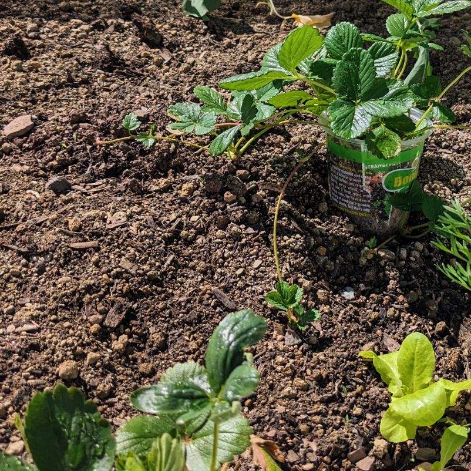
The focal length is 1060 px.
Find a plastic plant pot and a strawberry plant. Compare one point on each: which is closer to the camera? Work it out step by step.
Plastic plant pot: at (373, 180), depth ~ 90.2 cm
Strawberry plant: at (335, 85), depth ~ 81.9 cm
Depths: 81.9 < 90.2
Closer: strawberry plant
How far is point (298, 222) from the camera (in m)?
0.936
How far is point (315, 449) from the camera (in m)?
0.768
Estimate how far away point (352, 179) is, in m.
0.914
